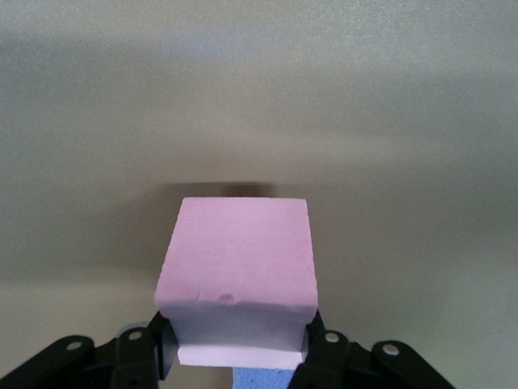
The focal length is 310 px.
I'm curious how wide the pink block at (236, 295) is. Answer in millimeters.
62 millimeters
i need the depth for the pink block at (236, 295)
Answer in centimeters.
I'd estimate 12 centimeters.
